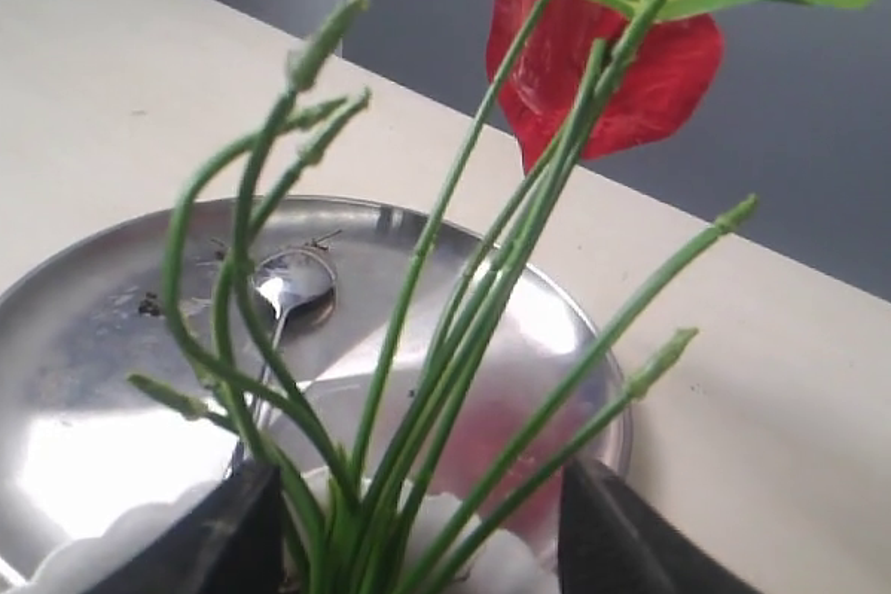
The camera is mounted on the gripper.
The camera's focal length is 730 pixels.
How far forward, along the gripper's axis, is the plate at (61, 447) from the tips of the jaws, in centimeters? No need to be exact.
Approximately 13 centimeters

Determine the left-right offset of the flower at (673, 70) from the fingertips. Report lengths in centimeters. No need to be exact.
7 centimeters right

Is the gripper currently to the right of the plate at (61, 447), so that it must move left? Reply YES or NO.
YES

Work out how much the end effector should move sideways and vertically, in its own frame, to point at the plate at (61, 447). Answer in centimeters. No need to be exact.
13 centimeters left and 6 centimeters down

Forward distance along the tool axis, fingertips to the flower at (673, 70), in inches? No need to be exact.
Approximately 5 inches

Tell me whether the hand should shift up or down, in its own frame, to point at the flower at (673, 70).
Up

